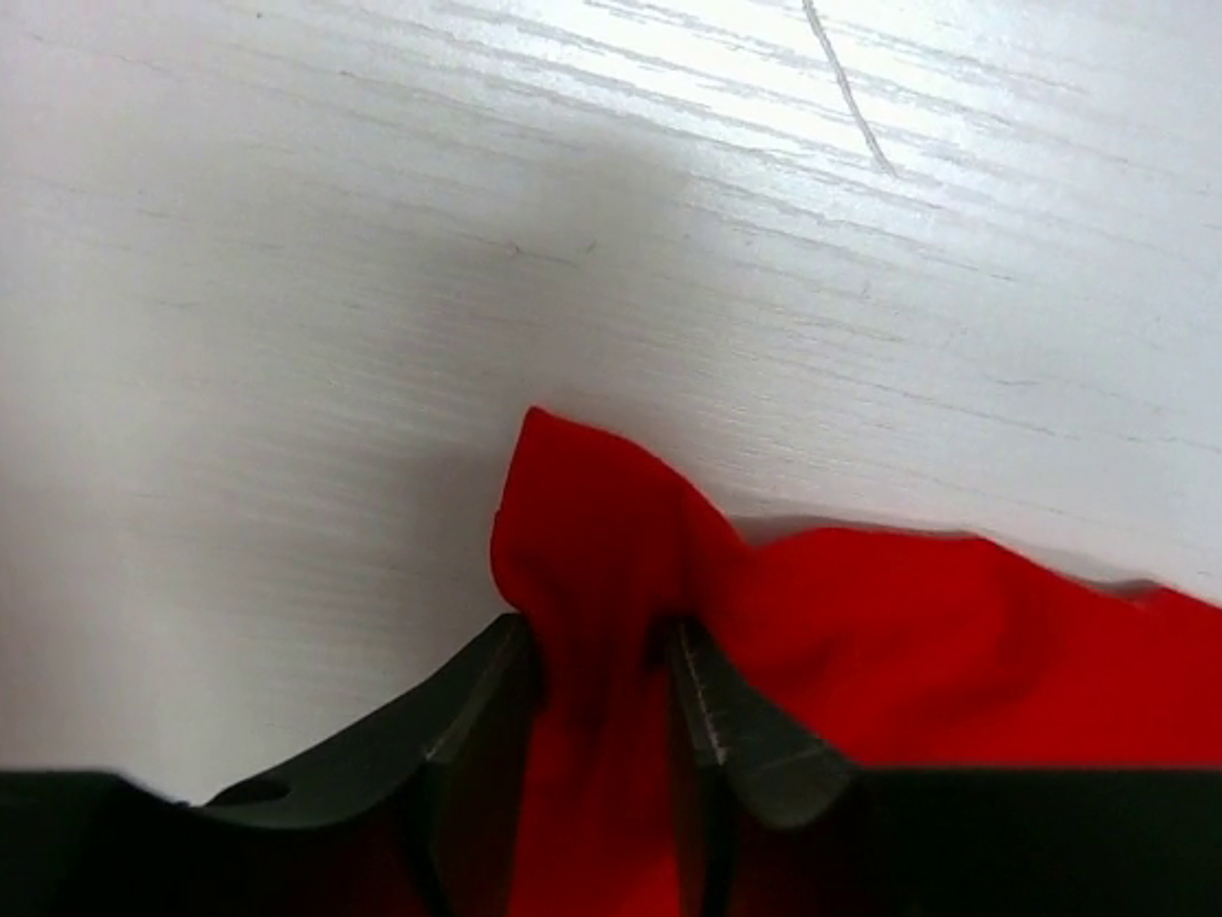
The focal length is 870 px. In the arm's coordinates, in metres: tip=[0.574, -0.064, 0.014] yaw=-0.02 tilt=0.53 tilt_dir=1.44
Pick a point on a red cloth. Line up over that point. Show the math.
Red cloth: pixel (911, 647)
Spot straight below the gripper: (596, 633)
Error right in the picture ≈ 0.055 m
Error up in the picture ≈ -0.003 m
Picture right, in the arm's axes = (cos(yaw), sin(yaw)) = (cos(-0.02), sin(-0.02)) = (1.000, -0.020)
Picture up, in the arm's axes = (-sin(yaw), cos(yaw)) = (0.020, 1.000)
Move = error right · picture right + error up · picture up = 0.055 · (1.000, -0.020) + (-0.003) · (0.020, 1.000) = (0.055, -0.004) m
Target = tip + move = (0.574, -0.064) + (0.055, -0.004) = (0.629, -0.068) m
Distance to move = √(0.055² + (-0.004)²) = 0.055 m
Lined up before moving (within 0.02 m)? 0.055 ≥ 0.02, so no
